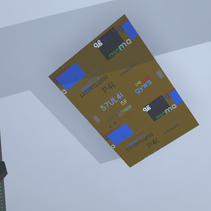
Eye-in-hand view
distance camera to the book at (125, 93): 0.222 m.
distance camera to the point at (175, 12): 0.207 m.
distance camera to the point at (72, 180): 0.319 m.
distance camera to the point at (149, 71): 0.209 m.
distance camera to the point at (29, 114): 0.278 m.
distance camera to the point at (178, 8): 0.206 m.
